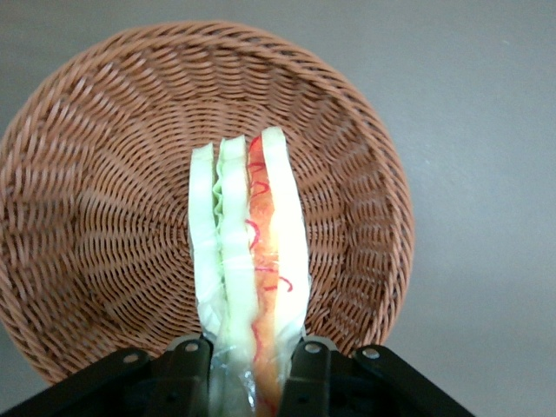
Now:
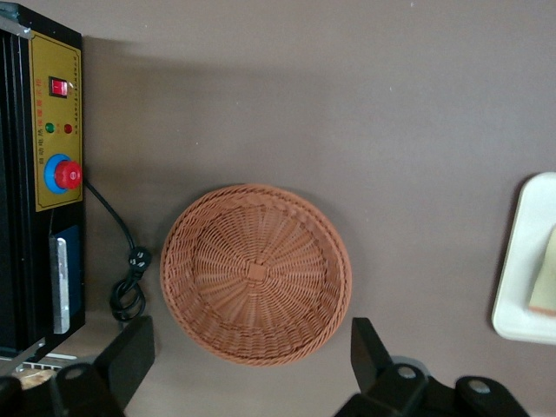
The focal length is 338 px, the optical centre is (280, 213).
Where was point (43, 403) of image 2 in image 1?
on the gripper
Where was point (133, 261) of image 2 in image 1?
out of view
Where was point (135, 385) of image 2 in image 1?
on the gripper
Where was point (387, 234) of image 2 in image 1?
[456, 192]
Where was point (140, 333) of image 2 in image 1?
on the gripper
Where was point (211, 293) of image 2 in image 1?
[107, 274]
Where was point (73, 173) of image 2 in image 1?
out of view
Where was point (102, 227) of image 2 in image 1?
out of view
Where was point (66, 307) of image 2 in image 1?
out of view
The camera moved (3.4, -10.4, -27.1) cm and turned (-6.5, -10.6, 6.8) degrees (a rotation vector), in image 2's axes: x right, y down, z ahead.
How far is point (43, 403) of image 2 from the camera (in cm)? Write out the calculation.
Match in image 1: it moves with the camera, so can't triangulate
Depth by eye ~ 9.7 cm
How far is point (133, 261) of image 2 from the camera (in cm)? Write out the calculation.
Match in image 1: out of view, so can't triangulate
Depth by eye ~ 54.8 cm
